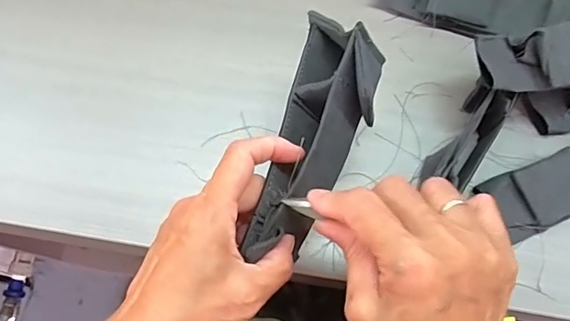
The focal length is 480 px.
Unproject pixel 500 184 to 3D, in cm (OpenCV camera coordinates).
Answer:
(16.6, 1.9, 37.2)

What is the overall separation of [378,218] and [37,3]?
38.8 cm

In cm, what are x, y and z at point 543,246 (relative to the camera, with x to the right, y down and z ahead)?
(19.5, 6.5, 36.2)

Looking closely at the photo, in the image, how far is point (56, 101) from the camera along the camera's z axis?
42.4cm

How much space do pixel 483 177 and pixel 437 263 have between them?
0.631 ft

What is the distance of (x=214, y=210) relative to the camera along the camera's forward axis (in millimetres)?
245

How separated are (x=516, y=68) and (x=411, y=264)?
0.217m

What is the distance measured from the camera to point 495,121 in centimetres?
36.1

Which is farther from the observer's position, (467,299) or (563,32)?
(563,32)

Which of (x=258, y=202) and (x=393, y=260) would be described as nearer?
(x=393, y=260)

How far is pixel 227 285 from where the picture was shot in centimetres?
24.1

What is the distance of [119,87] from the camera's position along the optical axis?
44.1 centimetres

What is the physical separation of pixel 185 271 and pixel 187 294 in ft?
0.036

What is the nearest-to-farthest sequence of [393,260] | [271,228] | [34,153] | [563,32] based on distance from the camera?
[393,260]
[271,228]
[563,32]
[34,153]

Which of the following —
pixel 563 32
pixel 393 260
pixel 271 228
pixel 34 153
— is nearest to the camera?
pixel 393 260

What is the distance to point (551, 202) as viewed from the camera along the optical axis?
36.0 cm

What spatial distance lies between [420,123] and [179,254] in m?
0.243

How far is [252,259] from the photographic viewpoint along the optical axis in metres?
0.262

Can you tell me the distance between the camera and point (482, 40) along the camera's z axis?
0.352 meters

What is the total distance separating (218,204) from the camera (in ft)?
0.810

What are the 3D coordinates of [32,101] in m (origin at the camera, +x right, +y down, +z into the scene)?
(-0.216, -0.050, 0.420)

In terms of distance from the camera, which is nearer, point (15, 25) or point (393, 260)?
point (393, 260)

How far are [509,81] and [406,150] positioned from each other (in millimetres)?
91
